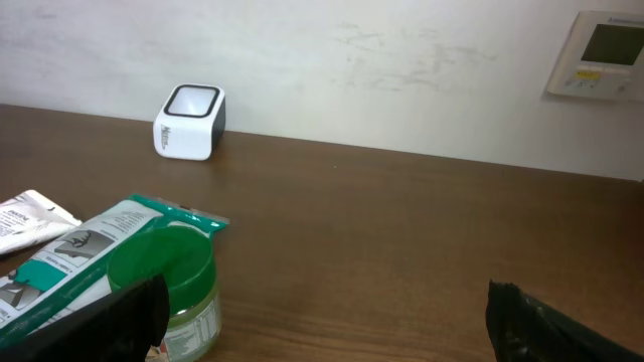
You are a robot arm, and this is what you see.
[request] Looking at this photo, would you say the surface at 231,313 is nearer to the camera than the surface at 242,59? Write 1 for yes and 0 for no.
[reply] 1
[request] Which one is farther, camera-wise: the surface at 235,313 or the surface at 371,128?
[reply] The surface at 371,128.
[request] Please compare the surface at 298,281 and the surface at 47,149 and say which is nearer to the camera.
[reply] The surface at 298,281.
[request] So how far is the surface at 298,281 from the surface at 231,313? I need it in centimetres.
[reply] Approximately 7.0 cm.
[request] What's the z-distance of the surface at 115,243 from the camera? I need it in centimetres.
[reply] Approximately 31.4 cm.
